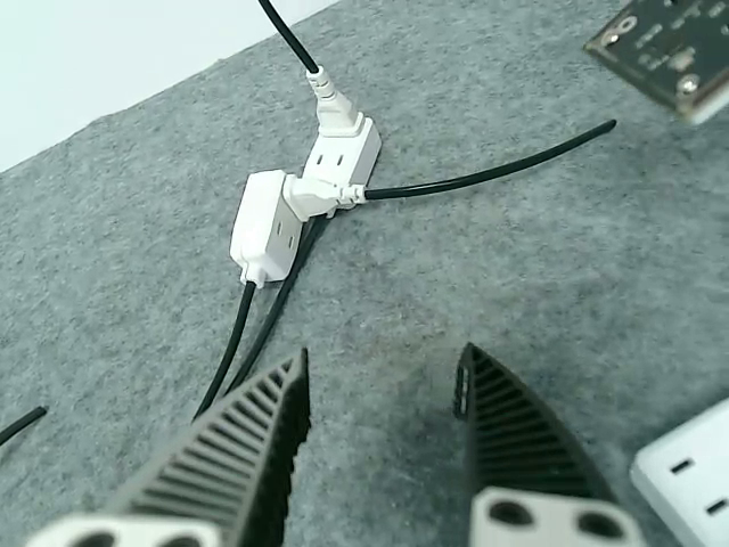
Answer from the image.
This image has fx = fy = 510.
### What distance separates the spot at pixel (131,106) from the camera? Round it. Reply in plain English.
The camera is 0.42 m from the spot at pixel (131,106).

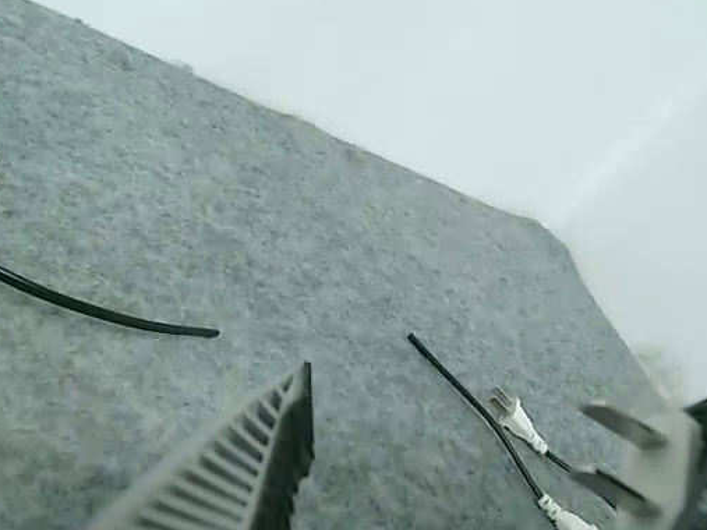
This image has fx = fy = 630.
### What distance separates the spot at pixel (138,147) from the camera? Round it. Reply in plain English.
The camera is 0.33 m from the spot at pixel (138,147).

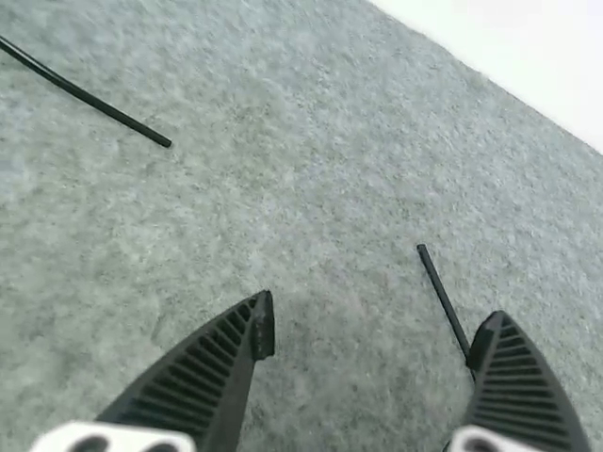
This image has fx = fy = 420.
### What distance separates the spot at pixel (241,30) from the camera? Round it. Reply in plain English.
The camera is 0.27 m from the spot at pixel (241,30).

